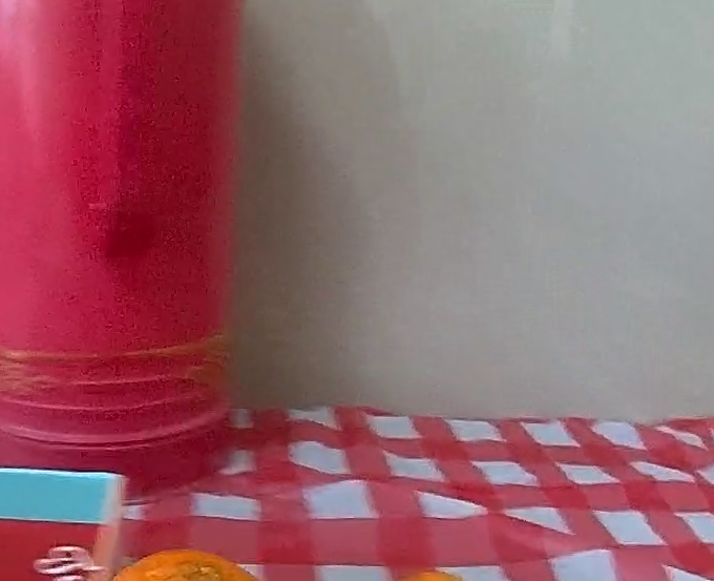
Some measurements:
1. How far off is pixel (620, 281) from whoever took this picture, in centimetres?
54.9 centimetres.
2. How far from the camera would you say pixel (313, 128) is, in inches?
19.3 inches.
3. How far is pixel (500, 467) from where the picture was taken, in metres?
0.443 metres.
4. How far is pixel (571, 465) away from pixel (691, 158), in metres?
0.252 metres.
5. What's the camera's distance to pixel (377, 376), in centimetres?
52.8 centimetres.
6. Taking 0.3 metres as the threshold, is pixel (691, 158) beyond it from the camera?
Yep.
